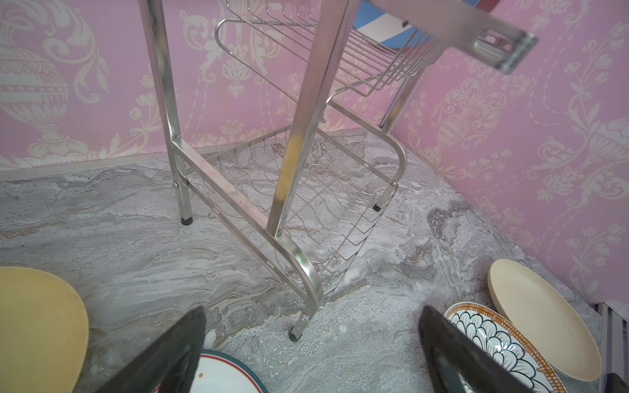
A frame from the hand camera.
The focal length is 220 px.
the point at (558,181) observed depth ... 55.2 cm
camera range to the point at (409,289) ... 39.3 cm
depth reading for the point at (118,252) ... 29.3 cm
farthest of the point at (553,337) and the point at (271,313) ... the point at (553,337)
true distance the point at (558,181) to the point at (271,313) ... 74.2 cm
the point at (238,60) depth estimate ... 39.5 cm
